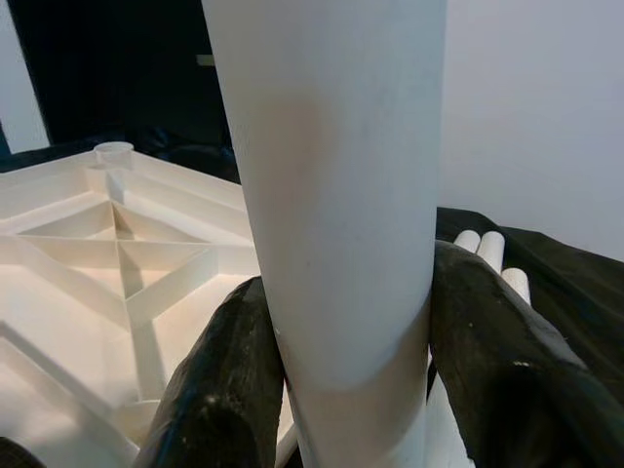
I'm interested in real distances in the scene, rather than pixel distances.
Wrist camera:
Q1. how far pixel (516, 229) from pixel (500, 241)
A1. 0.034 metres.

Q2. More than 0.3 metres between the camera and pixel (500, 241)?
A2. Yes.

Q3. What's the camera's distance to pixel (497, 215)?
A3. 0.573 metres.

Q4. Compared to pixel (267, 81), how much farther from the lens is pixel (516, 229)?
A4. 0.511 metres.

Q5. please estimate depth for pixel (344, 413)
A5. 0.079 metres.

Q6. depth of pixel (409, 235)
A6. 0.066 metres.

